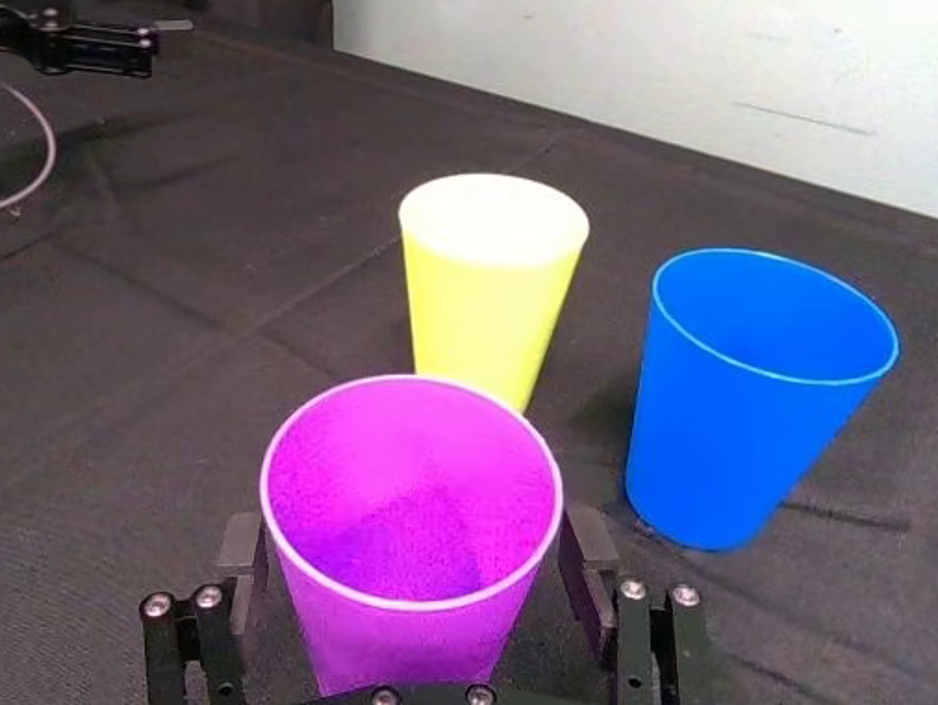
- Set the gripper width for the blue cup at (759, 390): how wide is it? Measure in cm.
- 5.9 centimetres
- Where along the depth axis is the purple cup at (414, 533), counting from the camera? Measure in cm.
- 20.5 centimetres
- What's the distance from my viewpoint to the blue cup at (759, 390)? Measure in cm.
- 18.3 centimetres
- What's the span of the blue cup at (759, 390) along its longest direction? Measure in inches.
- 3.7 inches
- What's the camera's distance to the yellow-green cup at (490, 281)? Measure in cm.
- 22.5 centimetres
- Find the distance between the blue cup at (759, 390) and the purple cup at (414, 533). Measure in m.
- 0.098 metres
